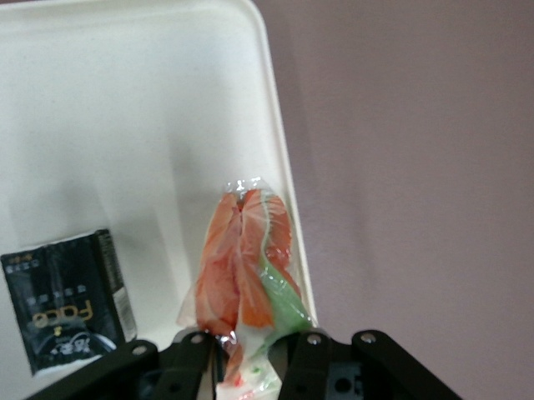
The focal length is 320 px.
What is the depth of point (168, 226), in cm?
21.1
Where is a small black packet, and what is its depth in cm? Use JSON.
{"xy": [69, 296], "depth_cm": 17.7}
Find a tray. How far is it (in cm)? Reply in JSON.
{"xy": [139, 104], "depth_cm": 20.7}
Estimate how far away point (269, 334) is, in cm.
11.3
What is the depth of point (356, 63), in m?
0.223
